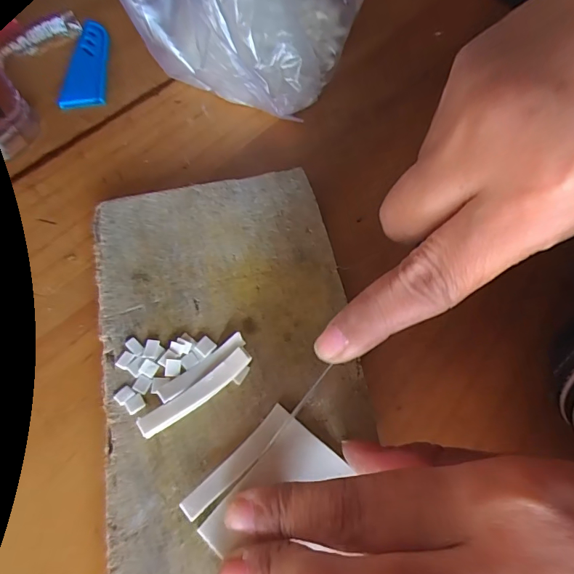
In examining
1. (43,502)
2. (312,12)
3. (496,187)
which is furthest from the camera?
(312,12)

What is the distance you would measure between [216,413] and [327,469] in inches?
1.79

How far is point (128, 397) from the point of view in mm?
164

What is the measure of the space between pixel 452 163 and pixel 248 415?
0.363ft

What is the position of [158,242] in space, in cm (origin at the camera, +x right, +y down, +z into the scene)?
(-5.9, -2.0, 19.9)

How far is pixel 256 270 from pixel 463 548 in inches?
5.01

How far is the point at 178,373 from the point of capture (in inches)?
6.66

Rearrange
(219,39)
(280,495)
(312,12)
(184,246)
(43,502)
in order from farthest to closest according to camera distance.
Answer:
(312,12), (219,39), (184,246), (43,502), (280,495)

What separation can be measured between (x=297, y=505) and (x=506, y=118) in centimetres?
12.2

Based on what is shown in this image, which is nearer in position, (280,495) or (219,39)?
(280,495)

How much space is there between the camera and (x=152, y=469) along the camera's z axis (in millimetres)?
152

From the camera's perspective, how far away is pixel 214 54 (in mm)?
223

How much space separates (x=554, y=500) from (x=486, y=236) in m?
0.07

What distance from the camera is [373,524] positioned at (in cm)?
11.4

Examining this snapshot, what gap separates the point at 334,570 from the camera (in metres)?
0.10

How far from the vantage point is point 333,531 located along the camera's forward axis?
0.12 meters

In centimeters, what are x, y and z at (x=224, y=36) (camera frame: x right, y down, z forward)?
(-3.2, -12.7, 22.0)

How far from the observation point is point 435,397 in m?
0.18

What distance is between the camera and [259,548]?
13.3 cm

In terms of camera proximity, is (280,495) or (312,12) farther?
(312,12)

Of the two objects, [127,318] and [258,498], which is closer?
[258,498]

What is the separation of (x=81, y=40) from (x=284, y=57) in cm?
16.1

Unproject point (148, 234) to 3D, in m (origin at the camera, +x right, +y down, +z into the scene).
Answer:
(-0.064, -0.024, 0.201)
